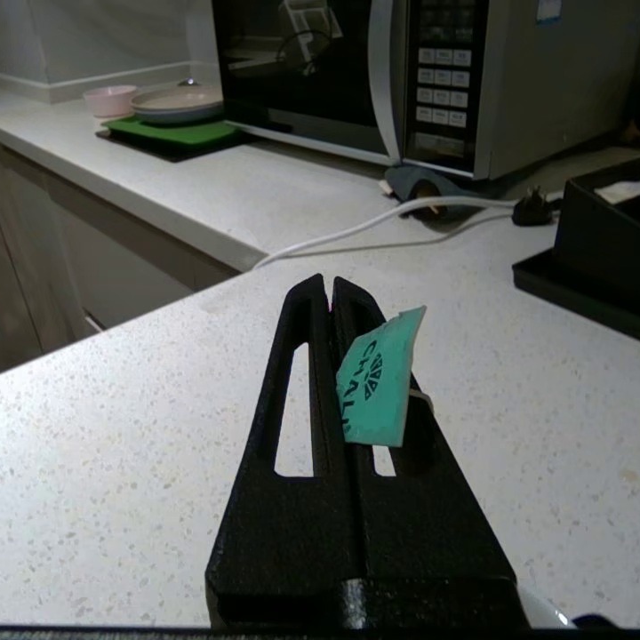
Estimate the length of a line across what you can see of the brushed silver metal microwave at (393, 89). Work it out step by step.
True span: about 56.3 cm
Edges: (223, 89), (629, 89)
Span in the image = 629 - 223 = 406 px
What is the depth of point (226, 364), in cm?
42.5
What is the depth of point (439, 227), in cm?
60.1
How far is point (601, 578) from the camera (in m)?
0.26
